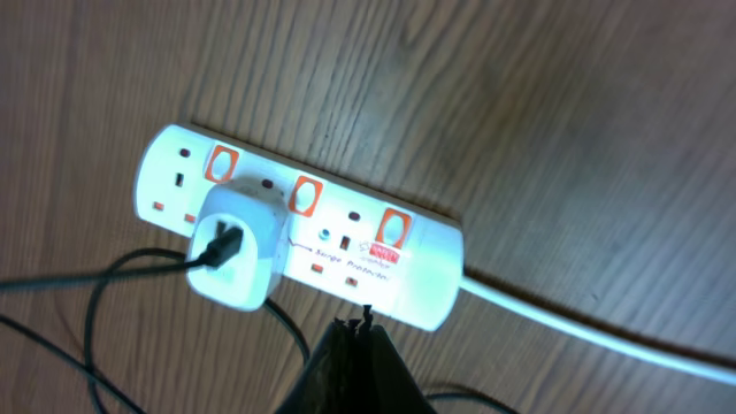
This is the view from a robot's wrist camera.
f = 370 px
If you measured from the camera, would the spot at (251, 370) or the spot at (375, 228) be closer? Use a full sentence.
Of the spot at (251, 370) and the spot at (375, 228), the camera is closer to the spot at (375, 228).

What's the distance to the spot at (166, 359) from the camera position? Use a full sentence.
From where the picture was taken, the spot at (166, 359) is about 29.8 cm away.

From the camera, how far is the spot at (689, 269)? Use a full sentence.
The spot at (689, 269) is at a depth of 21.6 cm.

Distance, the spot at (166, 359) to the spot at (375, 228)? Use a full sentence.
A string stretched from the spot at (166, 359) to the spot at (375, 228) would measure 21.7 cm.

